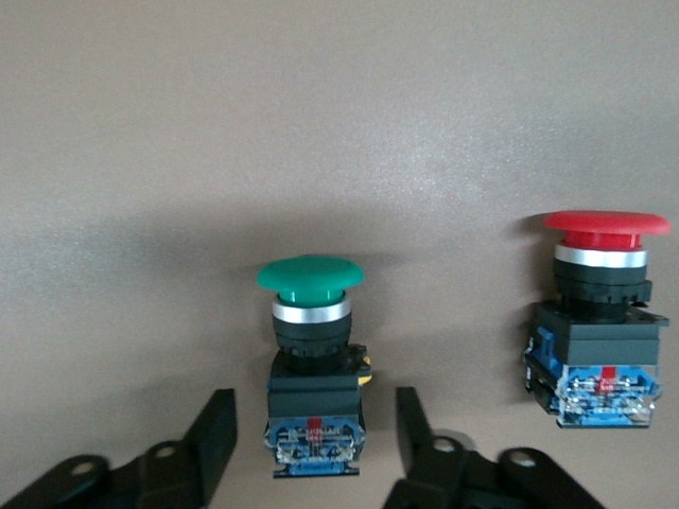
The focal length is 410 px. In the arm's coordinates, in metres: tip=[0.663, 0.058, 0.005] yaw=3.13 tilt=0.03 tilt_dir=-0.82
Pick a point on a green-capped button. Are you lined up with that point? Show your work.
Green-capped button: at (308, 281)
Spot straight below the gripper: (315, 405)
Error right in the image ≈ 0.000 m
Error up in the image ≈ 0.053 m
Image right, in the arm's axes = (cos(yaw), sin(yaw)) = (cos(3.13), sin(3.13)) = (-1.000, 0.012)
Image up, in the arm's axes = (-sin(yaw), cos(yaw)) = (-0.012, -1.000)
Move = error right * image right + error up * image up = 0.000 * (-1.000, 0.012) + 0.053 * (-0.012, -1.000) = (-0.001, -0.053) m
Target = tip + move = (0.663, 0.058) + (-0.001, -0.053) = (0.662, 0.005) m
Distance to move = sqrt((-0.001)^2 + (-0.053)^2) = 0.053 m
Lined up (within 0.02 m)? 0.053 >= 0.02, so no
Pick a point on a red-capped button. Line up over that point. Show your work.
Red-capped button: at (602, 230)
Spot straight below the gripper: (315, 405)
Error right in the image ≈ 0.098 m
Error up in the image ≈ 0.069 m
Image right, in the arm's axes = (cos(yaw), sin(yaw)) = (cos(3.13), sin(3.13)) = (-1.000, 0.012)
Image up, in the arm's axes = (-sin(yaw), cos(yaw)) = (-0.012, -1.000)
Move = error right * image right + error up * image up = 0.098 * (-1.000, 0.012) + 0.069 * (-0.012, -1.000) = (-0.099, -0.068) m
Target = tip + move = (0.663, 0.058) + (-0.099, -0.068) = (0.564, -0.010) m
Distance to move = sqrt((-0.099)^2 + (-0.068)^2) = 0.120 m
Lined up already (within 0.02 m)? 0.120 >= 0.02, so no
